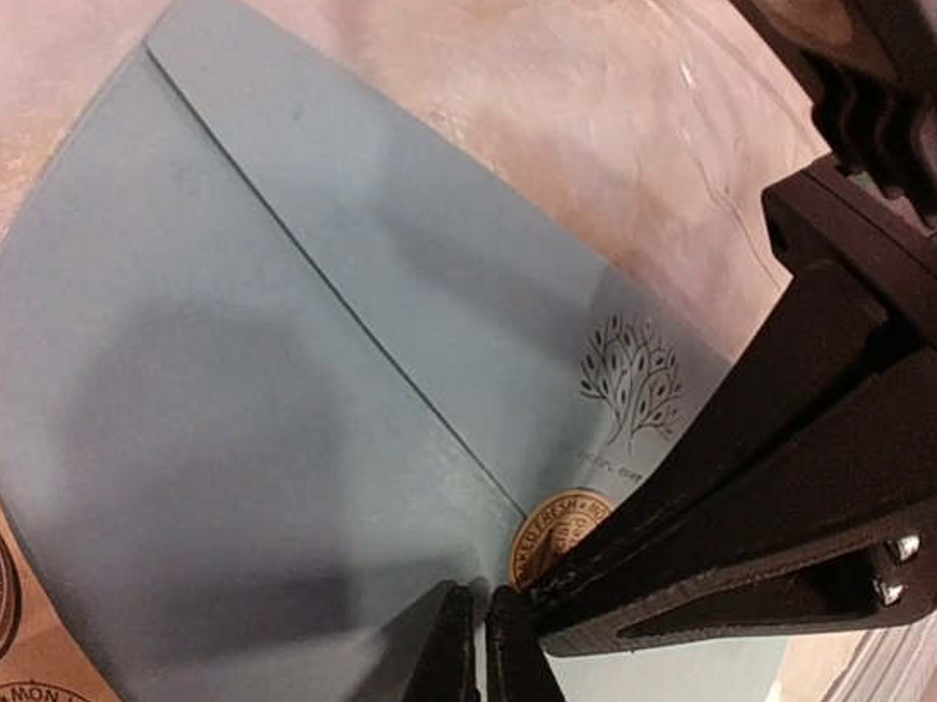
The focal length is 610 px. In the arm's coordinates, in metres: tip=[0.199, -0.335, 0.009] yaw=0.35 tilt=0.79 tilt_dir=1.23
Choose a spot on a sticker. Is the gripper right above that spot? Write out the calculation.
Sticker: at (564, 521)
Where the gripper would land: (466, 601)
Error right in the picture ≈ 0.022 m
Error up in the picture ≈ 0.012 m
Picture right, in the arm's axes = (cos(yaw), sin(yaw)) = (cos(0.35), sin(0.35)) = (0.939, 0.343)
Picture up, in the arm's axes = (-sin(yaw), cos(yaw)) = (-0.343, 0.939)
Move = error right × picture right + error up × picture up = 0.022 × (0.939, 0.343) + 0.012 × (-0.343, 0.939) = (0.017, 0.019) m
Target = tip + move = (0.199, -0.335) + (0.017, 0.019) = (0.216, -0.316) m
Distance to move = √(0.017² + 0.019²) = 0.025 m
Lined up (within 0.02 m)? 0.025 ≥ 0.02, so no
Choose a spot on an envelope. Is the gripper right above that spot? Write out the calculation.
Envelope: at (283, 360)
Where the gripper would land: (466, 601)
Error right in the picture ≈ -0.031 m
Error up in the picture ≈ 0.042 m
Picture right, in the arm's axes = (cos(yaw), sin(yaw)) = (cos(0.35), sin(0.35)) = (0.939, 0.343)
Picture up, in the arm's axes = (-sin(yaw), cos(yaw)) = (-0.343, 0.939)
Move = error right × picture right + error up × picture up = -0.031 × (0.939, 0.343) + 0.042 × (-0.343, 0.939) = (-0.044, 0.029) m
Target = tip + move = (0.199, -0.335) + (-0.044, 0.029) = (0.155, -0.306) m
Distance to move = √((-0.044)² + 0.029²) = 0.053 m
Lined up (within 0.02 m)? 0.053 ≥ 0.02, so no
